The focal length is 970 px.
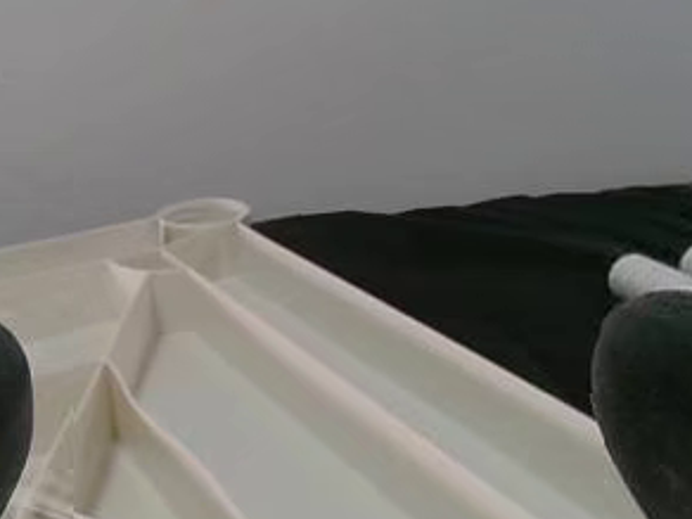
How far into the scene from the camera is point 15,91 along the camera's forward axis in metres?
0.530

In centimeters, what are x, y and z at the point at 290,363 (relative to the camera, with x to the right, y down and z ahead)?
(-2.1, 4.2, 39.1)

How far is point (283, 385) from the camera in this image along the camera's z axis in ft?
1.276

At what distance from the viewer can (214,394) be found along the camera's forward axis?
1.313ft

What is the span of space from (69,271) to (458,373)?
0.716 feet

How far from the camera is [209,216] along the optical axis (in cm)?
55.4

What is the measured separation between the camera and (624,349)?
0.327 ft

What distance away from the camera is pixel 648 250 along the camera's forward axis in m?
0.606

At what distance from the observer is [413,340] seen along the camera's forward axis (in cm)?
37.9

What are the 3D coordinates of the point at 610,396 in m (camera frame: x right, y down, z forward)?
(0.027, 0.014, 0.102)

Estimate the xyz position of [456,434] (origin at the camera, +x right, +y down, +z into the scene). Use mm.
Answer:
(39, 62, 346)

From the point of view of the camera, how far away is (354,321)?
41.6cm

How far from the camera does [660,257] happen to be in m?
0.594
